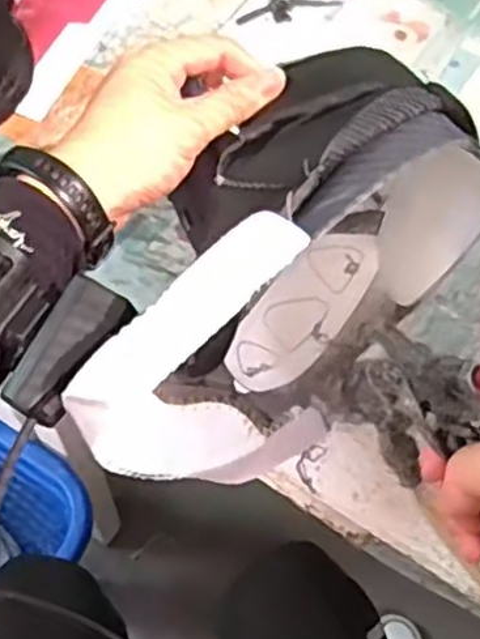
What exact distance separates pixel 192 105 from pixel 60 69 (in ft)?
0.784

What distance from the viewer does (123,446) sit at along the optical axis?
411 mm

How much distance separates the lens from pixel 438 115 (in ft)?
1.288

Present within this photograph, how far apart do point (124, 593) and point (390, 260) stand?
825 mm

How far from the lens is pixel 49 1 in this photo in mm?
673

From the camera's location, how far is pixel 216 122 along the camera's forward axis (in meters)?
0.447

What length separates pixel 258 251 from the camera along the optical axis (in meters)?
0.348

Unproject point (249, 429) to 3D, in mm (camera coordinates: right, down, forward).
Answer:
(5, 63, 459)

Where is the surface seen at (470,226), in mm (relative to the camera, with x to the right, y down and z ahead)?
(136, -54, 479)

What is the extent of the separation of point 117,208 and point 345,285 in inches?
6.53

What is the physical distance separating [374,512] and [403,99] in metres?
0.224

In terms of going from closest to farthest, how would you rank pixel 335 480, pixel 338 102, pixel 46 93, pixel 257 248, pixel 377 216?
pixel 257 248 < pixel 338 102 < pixel 335 480 < pixel 377 216 < pixel 46 93

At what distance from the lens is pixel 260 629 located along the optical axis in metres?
0.696

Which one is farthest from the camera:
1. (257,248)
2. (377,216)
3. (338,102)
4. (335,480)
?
(377,216)

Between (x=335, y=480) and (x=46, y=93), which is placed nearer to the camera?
(x=335, y=480)

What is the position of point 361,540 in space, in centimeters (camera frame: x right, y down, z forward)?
(7.1, 12.8, 46.0)

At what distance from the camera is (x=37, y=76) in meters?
0.634

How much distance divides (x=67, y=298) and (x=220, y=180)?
0.347 ft

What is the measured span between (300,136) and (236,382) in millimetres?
138

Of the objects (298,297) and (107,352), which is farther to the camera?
(298,297)

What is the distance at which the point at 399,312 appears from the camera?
1.711 ft

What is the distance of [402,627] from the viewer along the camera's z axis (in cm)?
109.8

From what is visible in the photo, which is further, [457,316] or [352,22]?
[352,22]
